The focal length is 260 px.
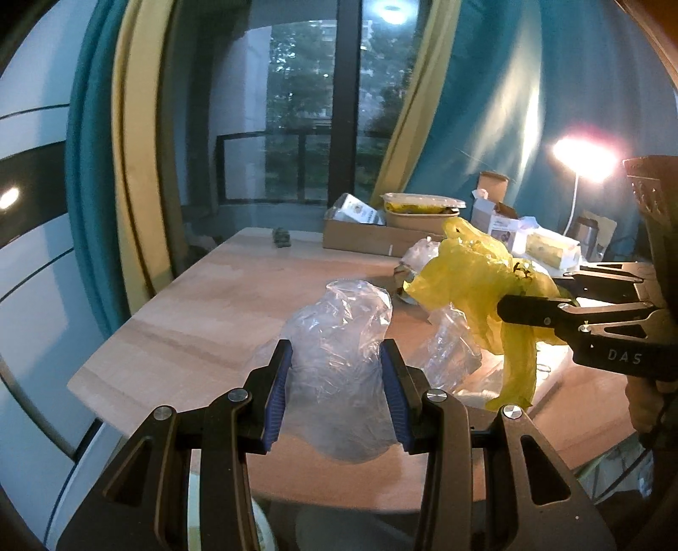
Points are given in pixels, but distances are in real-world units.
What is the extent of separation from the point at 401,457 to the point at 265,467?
0.107 meters

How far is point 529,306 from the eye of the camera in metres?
0.127

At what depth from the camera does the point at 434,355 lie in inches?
5.04

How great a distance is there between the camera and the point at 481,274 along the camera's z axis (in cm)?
15.7

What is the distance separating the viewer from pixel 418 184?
564mm

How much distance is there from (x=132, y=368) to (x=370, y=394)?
10.55 inches

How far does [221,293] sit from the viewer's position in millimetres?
373

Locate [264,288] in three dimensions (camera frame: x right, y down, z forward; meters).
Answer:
(-0.112, 0.016, 0.397)

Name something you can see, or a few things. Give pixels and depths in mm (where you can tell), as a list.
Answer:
- wooden table [220,314]: 327 mm
- crumpled clear plastic bag [339,343]
- yellow bag [475,276]: 159 mm
- lit lamp [585,161]
- lidded food tub [424,212]: 504 mm
- cardboard box [369,237]: 532 mm

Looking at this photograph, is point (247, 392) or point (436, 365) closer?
point (247, 392)

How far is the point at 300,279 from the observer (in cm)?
43.1

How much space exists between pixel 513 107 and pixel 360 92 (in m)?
0.381

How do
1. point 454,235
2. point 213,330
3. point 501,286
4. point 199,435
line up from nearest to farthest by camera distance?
point 199,435, point 501,286, point 454,235, point 213,330

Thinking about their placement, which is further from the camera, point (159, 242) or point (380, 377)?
point (159, 242)

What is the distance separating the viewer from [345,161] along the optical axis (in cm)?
60.9

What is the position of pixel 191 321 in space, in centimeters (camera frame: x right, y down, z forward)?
(-18.9, 5.7, 30.4)

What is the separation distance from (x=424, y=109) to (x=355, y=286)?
0.539m

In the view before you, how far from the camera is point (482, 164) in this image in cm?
49.7
